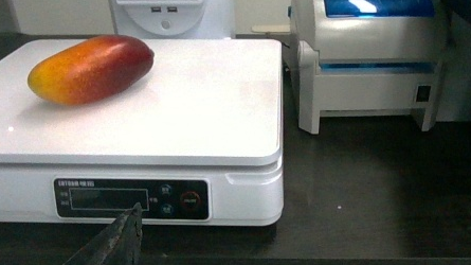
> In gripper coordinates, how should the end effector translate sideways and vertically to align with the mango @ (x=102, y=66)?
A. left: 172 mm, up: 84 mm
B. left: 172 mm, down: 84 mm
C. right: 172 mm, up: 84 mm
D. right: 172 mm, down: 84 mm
B. left: 172 mm, down: 84 mm
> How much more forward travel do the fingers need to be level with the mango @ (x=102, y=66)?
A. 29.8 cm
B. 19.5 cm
A. 29.8 cm
